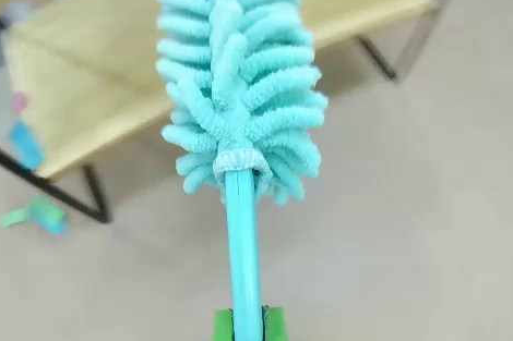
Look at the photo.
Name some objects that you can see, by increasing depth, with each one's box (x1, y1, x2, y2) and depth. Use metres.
- blue sticky note: [9, 120, 45, 170], 0.309 m
- pink sticky note: [12, 92, 28, 115], 0.324 m

